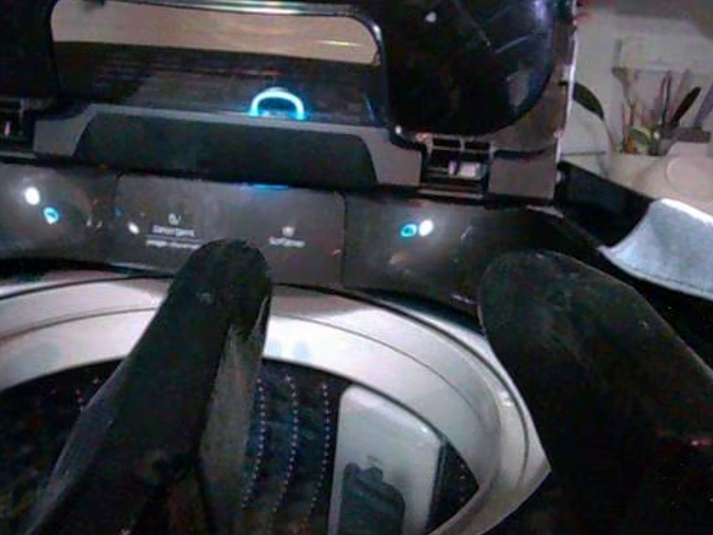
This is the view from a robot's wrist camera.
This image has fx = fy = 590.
- viewer distance to the spot at pixel (20, 179): 43 centimeters
- foreground pick, the spot at pixel (202, 224) vs the spot at pixel (571, 6): the spot at pixel (571, 6)
- spatial distance the spot at pixel (33, 191) to the spot at pixel (571, 6): 41 centimeters
- the spot at pixel (33, 191)-the spot at pixel (671, 351) closer to camera: the spot at pixel (671, 351)
